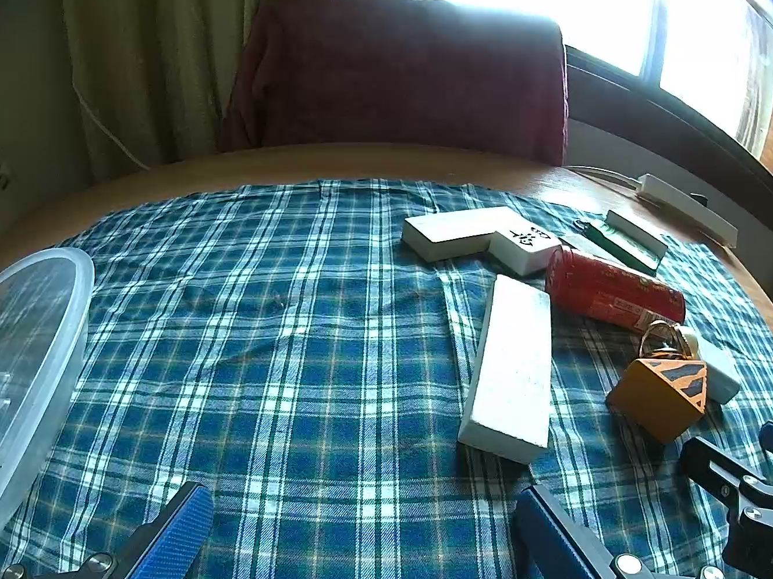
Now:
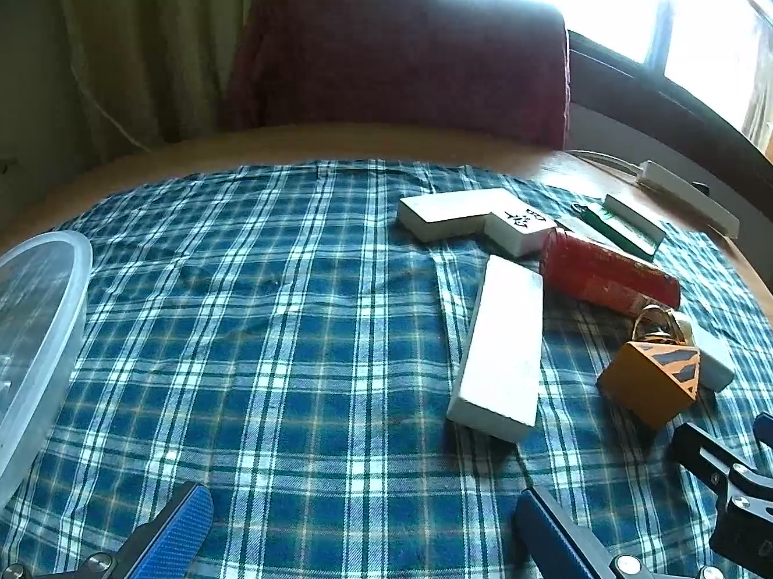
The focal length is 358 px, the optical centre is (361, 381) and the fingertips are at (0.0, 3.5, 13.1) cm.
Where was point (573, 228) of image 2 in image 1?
[576, 245]
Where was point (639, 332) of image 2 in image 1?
[646, 348]
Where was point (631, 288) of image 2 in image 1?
[637, 304]
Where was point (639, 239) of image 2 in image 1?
[641, 254]
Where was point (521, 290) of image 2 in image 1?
[529, 309]
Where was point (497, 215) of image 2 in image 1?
[502, 234]
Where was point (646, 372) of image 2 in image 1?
[654, 388]
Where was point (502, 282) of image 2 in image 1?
[509, 302]
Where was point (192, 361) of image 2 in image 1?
[196, 384]
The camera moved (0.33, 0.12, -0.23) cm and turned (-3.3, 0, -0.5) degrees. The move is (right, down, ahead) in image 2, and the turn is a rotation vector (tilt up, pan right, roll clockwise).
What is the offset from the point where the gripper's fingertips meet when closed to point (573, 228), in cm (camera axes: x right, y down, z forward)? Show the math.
Same point in image 1: (576, 245)
Lens distortion: too large to triangulate
Depth: about 19.0 cm
Right of the camera: about 14.0 cm
Down from the camera: about -10.2 cm
Offset = (right, down, depth) - fingertips = (14.0, -10.2, 19.0) - (0.0, 3.5, 13.1) = (14.0, -13.7, 5.9) cm
Would the fingertips close on that exact spot? no
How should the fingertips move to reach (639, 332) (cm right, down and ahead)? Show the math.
Same point in image 1: (646, 348)
Lens distortion: too large to triangulate
Depth: about 15.5 cm
Right of the camera: about 15.6 cm
Down from the camera: about -2.8 cm
Offset = (right, down, depth) - fingertips = (15.6, -2.8, 15.5) - (0.0, 3.5, 13.1) = (15.6, -6.3, 2.4) cm
Would the fingertips close on that exact spot? no
